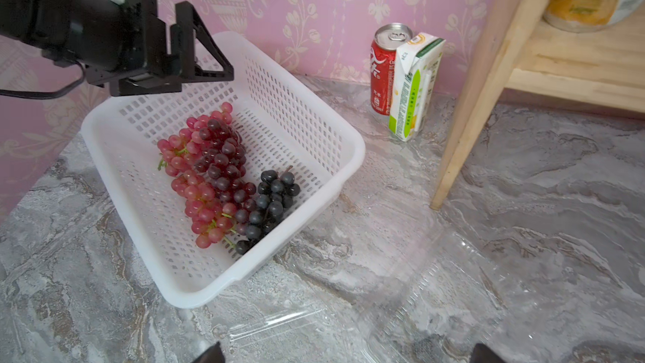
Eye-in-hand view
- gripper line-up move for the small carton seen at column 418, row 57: 8.5 cm right, then 11.2 cm up
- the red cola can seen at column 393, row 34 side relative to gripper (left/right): right
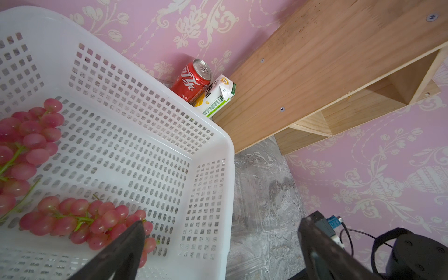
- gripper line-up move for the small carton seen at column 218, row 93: 0.8 cm left, then 0.9 cm up
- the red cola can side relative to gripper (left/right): left
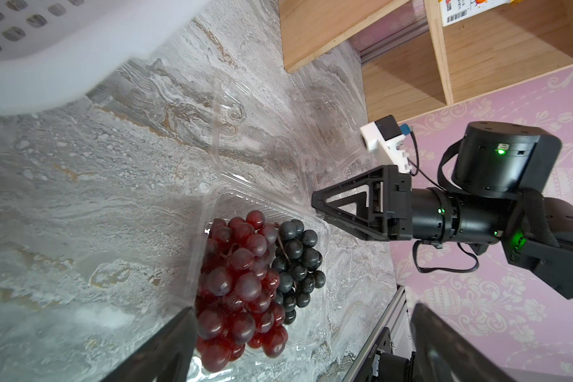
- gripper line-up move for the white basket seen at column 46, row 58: 8.3 cm left, then 9.2 cm up
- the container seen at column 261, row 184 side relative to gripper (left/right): left
